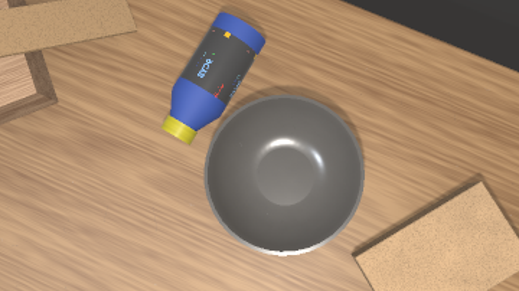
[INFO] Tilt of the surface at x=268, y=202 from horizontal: 3 deg
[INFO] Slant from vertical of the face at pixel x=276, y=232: 43 deg
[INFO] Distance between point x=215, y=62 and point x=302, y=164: 12 centimeters
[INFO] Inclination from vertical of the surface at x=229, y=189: 43 deg
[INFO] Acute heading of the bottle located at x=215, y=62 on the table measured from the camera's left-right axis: 59 deg
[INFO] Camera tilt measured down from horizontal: 82 deg
